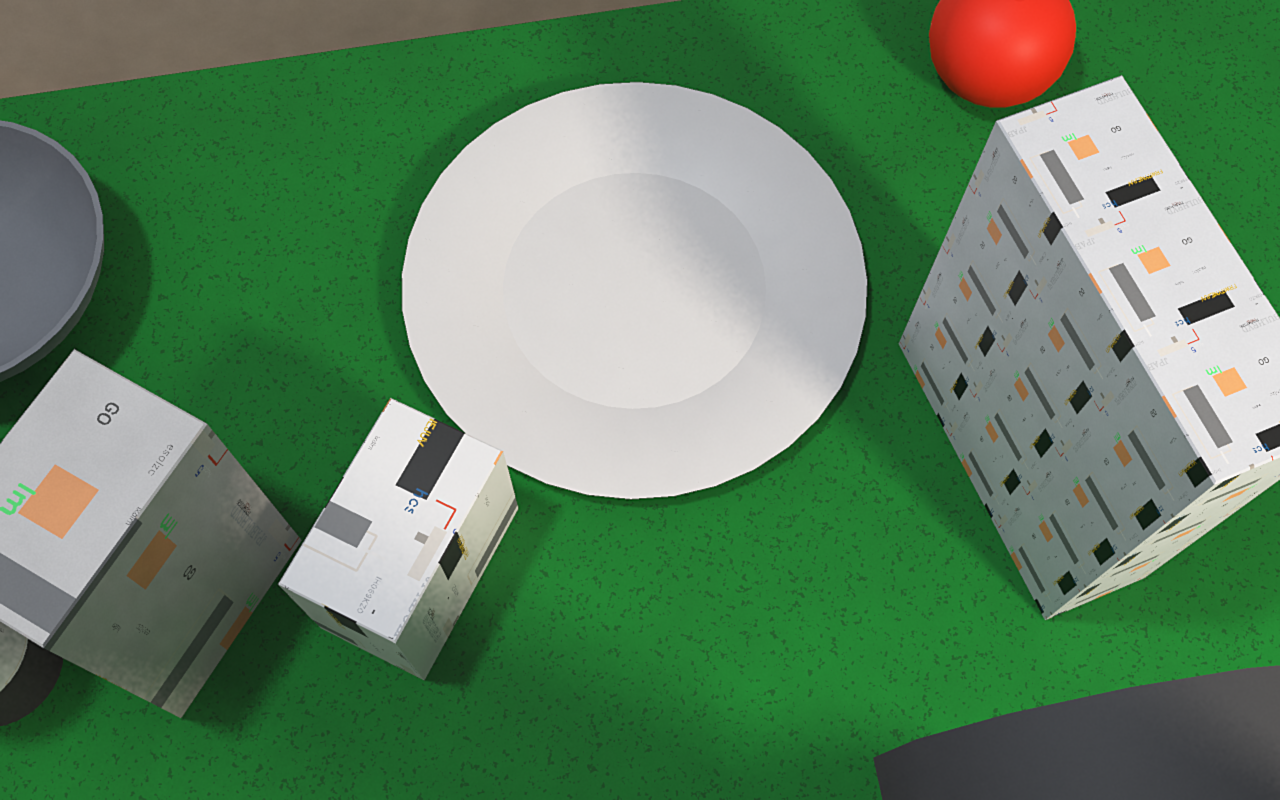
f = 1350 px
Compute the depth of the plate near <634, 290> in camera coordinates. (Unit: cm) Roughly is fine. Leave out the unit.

69

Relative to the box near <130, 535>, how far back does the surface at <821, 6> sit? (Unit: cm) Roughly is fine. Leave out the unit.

28

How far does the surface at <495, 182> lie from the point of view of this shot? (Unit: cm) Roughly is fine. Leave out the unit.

71

